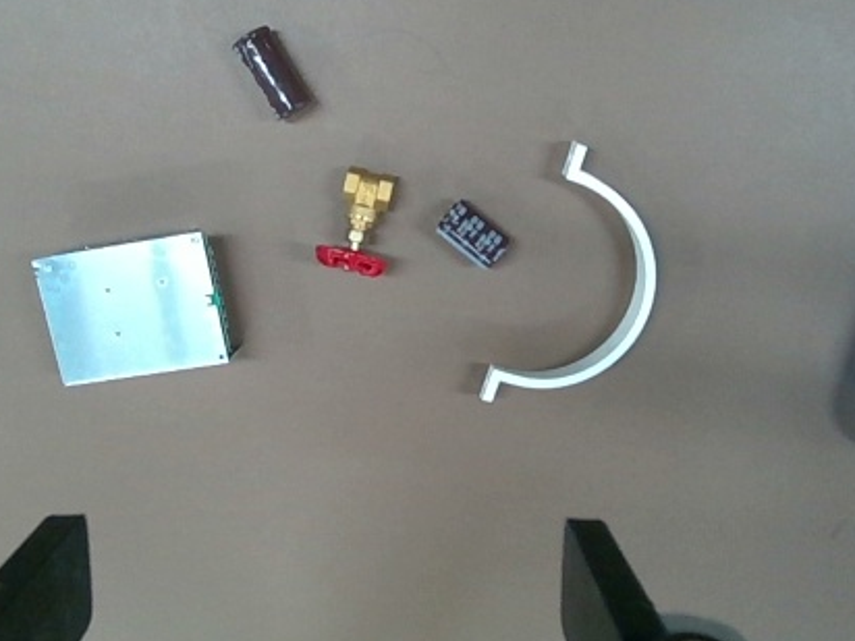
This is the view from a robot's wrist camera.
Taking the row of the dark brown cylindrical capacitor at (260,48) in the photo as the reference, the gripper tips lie below it.
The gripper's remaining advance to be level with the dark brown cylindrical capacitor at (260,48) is 40.7cm.
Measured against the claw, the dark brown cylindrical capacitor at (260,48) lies left.
